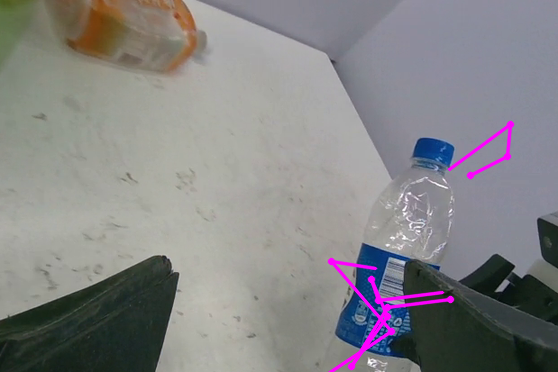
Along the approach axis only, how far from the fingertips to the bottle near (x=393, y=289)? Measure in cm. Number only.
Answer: 6.2
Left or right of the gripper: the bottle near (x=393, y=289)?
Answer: right
